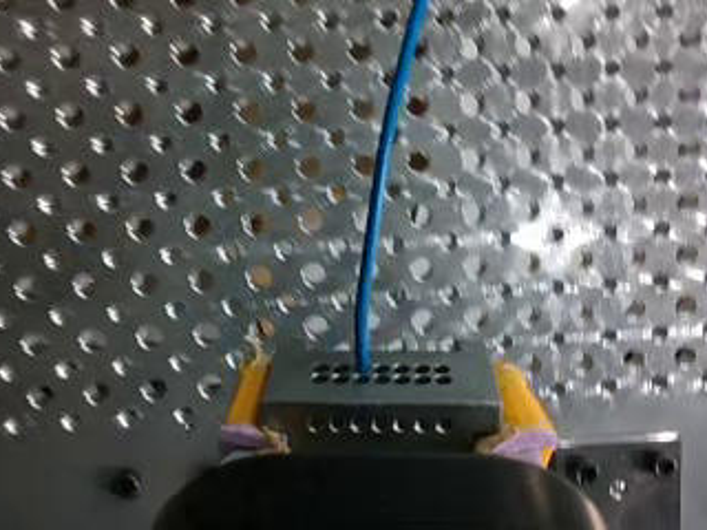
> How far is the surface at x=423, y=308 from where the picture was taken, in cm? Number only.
24.6
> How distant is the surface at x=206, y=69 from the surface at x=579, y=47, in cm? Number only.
13.3
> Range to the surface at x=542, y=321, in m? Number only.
0.248
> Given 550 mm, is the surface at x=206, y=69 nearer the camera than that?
yes
